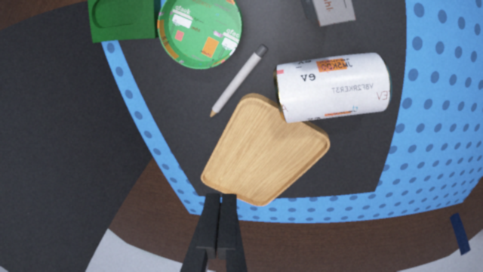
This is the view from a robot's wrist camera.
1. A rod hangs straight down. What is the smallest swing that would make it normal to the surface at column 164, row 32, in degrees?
85
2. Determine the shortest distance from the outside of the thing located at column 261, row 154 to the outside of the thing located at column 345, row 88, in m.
0.01
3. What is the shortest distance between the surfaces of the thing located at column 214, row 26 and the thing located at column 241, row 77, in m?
0.02
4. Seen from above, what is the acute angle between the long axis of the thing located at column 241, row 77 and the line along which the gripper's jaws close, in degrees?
56
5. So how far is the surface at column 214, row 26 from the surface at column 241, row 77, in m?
0.07
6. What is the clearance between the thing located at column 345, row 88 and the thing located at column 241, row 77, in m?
0.02
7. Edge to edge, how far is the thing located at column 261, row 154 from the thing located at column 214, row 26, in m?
0.06
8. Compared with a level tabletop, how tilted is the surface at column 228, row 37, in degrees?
0
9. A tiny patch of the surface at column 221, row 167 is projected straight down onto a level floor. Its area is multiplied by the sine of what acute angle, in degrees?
90
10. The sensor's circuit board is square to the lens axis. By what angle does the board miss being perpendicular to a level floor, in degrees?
50
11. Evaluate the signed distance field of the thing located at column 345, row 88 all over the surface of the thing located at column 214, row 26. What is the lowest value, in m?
0.05
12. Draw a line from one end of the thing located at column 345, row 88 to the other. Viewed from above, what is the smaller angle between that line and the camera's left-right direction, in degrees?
17
